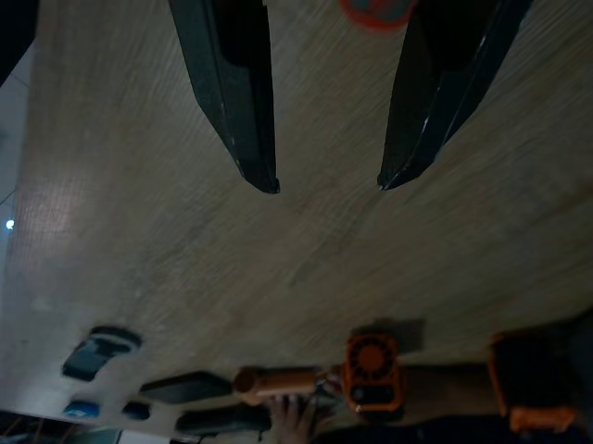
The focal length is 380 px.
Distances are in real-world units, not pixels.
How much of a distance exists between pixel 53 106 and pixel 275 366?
16.58 inches

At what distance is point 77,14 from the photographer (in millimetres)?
189

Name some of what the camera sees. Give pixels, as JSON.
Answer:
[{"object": "red fob", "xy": [376, 10]}]

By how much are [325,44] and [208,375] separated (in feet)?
1.708

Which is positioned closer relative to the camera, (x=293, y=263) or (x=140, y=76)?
(x=140, y=76)

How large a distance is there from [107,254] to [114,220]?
5.9cm

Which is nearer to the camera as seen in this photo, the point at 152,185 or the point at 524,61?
the point at 524,61

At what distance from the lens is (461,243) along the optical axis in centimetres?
29.9

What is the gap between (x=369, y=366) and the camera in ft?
1.337

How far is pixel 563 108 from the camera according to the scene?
20.7cm

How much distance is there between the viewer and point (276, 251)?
32.8 cm

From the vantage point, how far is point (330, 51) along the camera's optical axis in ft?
0.626

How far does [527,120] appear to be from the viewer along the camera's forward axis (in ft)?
0.703

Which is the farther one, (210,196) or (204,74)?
(210,196)

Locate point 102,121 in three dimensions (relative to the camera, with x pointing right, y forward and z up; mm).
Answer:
(-124, 238, 61)

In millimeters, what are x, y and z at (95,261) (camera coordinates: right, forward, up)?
(-198, 368, -43)

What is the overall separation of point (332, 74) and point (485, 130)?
98 millimetres

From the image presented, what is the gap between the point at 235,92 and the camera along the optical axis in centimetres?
6.6
